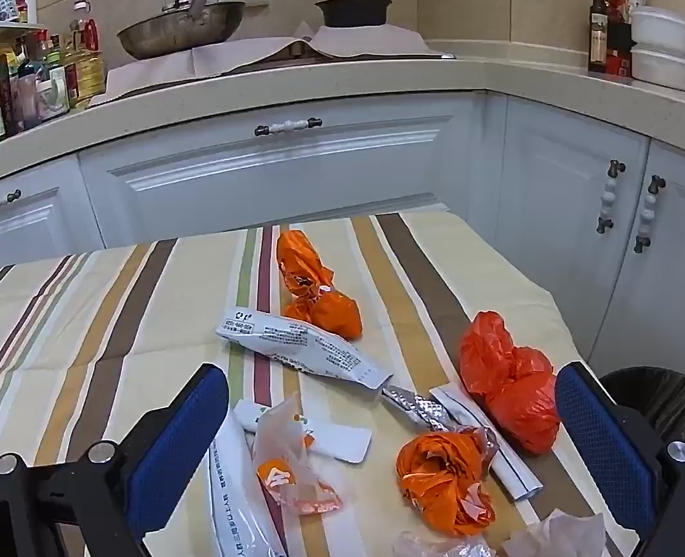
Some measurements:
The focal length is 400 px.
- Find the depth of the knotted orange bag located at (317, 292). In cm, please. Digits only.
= 28.8
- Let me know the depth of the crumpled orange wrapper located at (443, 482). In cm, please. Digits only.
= 16.7
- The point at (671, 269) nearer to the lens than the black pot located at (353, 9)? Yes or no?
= Yes.
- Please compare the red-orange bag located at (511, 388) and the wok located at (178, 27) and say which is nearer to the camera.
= red-orange bag
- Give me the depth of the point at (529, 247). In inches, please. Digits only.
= 28.9
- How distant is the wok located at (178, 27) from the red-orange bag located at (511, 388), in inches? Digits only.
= 33.4
